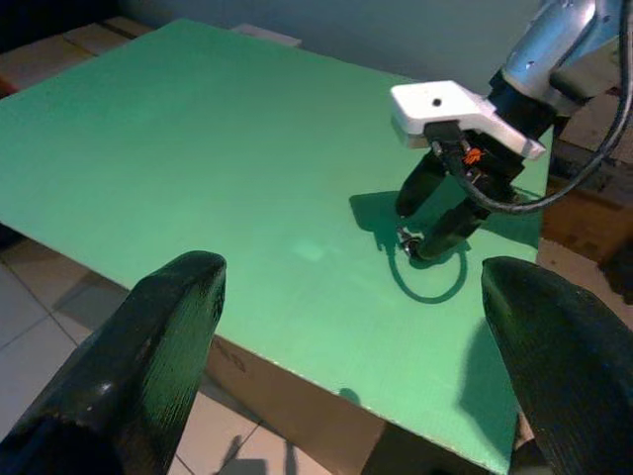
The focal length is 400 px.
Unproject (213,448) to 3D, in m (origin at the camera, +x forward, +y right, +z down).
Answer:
(0.732, -0.193, 0.383)

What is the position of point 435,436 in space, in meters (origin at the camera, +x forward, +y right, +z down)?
(0.244, 0.070, 0.120)

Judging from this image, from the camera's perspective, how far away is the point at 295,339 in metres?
0.28

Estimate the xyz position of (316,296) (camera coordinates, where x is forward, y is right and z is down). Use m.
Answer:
(0.303, -0.003, 0.044)

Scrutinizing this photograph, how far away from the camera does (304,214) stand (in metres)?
0.36

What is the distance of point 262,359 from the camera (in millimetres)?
273

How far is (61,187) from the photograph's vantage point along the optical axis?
36.2 cm

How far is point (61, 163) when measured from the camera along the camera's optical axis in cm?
38.3

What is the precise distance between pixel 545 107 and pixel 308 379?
0.751 feet

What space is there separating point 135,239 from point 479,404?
28.2cm

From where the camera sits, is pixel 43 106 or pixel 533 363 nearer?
pixel 533 363

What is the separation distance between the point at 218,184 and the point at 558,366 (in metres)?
0.34

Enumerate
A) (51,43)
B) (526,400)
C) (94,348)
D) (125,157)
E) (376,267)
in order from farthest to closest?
(51,43) > (125,157) > (376,267) > (526,400) > (94,348)

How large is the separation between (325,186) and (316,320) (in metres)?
0.14

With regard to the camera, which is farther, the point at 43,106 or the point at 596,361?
the point at 43,106

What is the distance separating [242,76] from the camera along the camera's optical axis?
526 mm

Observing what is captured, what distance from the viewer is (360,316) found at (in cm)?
29.4

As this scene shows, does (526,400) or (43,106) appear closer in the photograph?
(526,400)

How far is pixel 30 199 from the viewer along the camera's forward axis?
1.145ft

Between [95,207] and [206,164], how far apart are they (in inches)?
4.18

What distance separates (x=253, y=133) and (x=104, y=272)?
21.5cm

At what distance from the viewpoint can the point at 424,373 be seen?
269mm

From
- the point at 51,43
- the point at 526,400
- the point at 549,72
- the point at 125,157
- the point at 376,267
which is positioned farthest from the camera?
the point at 51,43
